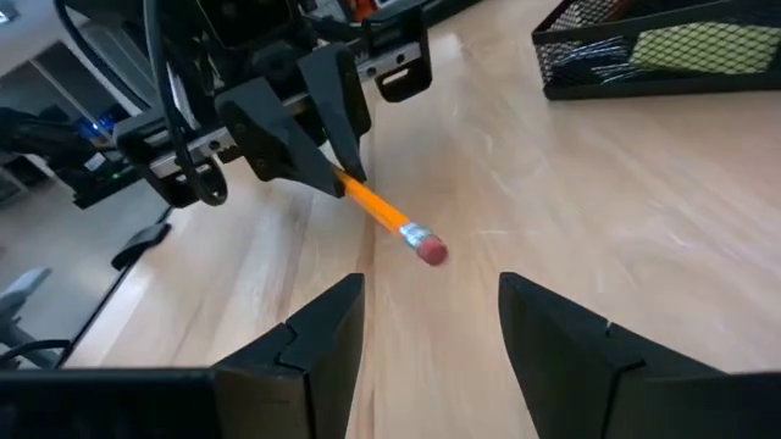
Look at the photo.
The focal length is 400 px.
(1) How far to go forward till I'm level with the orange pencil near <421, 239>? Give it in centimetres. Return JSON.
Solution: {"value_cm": 0.6}
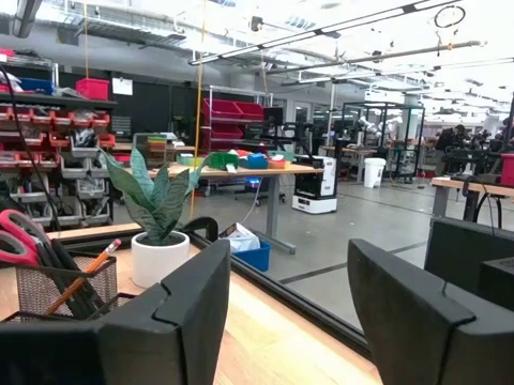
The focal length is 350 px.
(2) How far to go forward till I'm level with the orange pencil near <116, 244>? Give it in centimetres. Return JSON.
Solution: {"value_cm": 27.3}
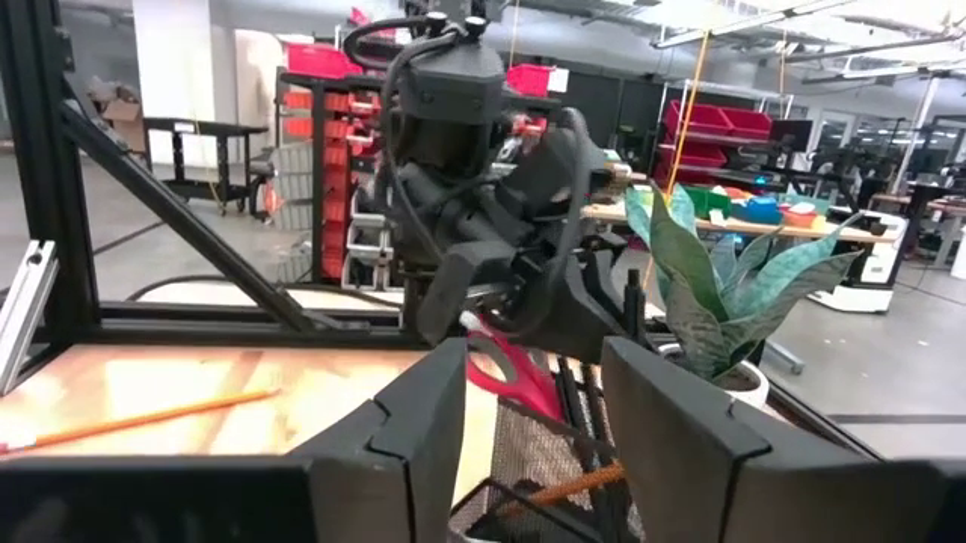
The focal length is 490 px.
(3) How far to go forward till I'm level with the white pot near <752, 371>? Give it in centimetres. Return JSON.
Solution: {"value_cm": 27.6}
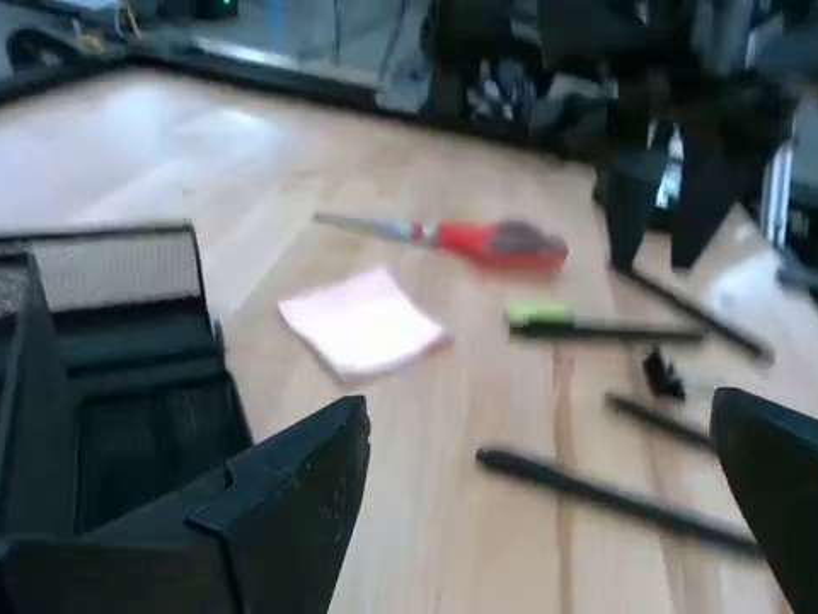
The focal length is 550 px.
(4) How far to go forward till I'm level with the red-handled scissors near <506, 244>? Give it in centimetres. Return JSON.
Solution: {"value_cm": 32.0}
